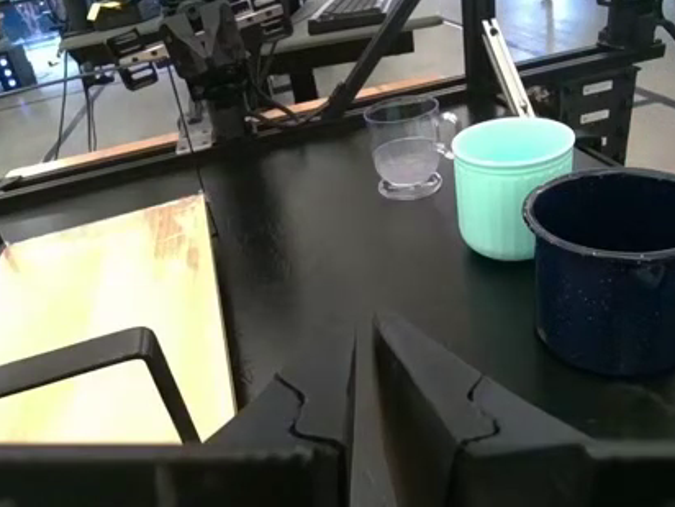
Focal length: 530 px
Operator: Slicing the image top to bottom at a point between the navy mug at (628, 223) and the turquoise mug at (508, 141), would the turquoise mug at (508, 141) be in the right or left half?
A. left
B. right
Robot: A.
Operator: If the wrist camera were remounted upside down, on which side of the gripper would the turquoise mug at (508, 141) show up in its photos, right or left?
A. left
B. right
Robot: A.
